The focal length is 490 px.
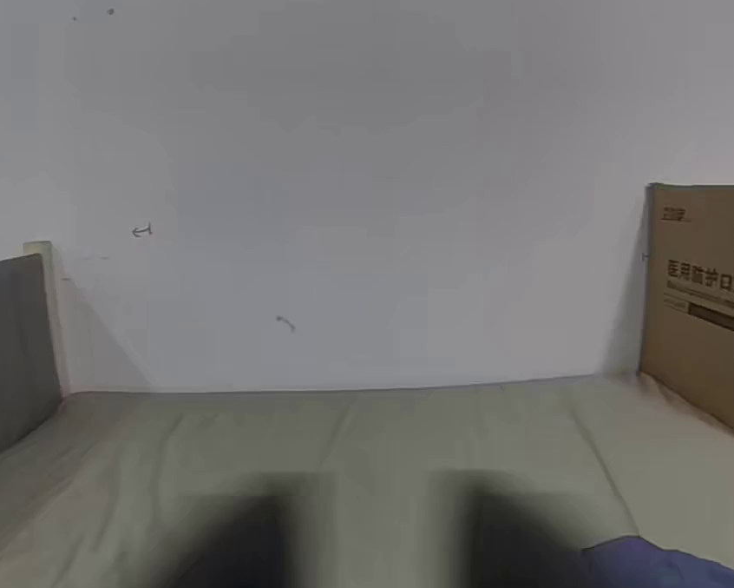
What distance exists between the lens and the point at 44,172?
103.1 cm

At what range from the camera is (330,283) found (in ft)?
3.654

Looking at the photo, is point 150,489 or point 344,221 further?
point 344,221

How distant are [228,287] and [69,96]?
2.052ft

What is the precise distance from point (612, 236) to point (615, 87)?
38.0 cm

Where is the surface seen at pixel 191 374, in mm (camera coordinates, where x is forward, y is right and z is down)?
(1135, -423, 196)

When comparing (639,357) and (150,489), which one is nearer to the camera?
(150,489)

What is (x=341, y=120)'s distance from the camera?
1051mm

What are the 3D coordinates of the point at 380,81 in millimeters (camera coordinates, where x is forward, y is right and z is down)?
(1039, 29, -476)

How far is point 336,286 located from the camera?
1115mm

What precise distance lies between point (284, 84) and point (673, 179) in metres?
1.011

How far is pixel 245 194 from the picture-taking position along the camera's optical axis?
1.068m

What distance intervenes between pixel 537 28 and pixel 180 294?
1.060 metres

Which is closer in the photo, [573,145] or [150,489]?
[150,489]

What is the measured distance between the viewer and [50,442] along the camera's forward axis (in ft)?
3.032

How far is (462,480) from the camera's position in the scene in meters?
0.787

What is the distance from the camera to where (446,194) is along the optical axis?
3.583 feet

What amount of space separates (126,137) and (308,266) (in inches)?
20.90

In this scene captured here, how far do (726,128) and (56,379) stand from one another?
1.873 metres

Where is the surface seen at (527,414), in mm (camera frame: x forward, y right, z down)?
(1035, 354, 268)

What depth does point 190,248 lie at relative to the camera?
42.63 inches
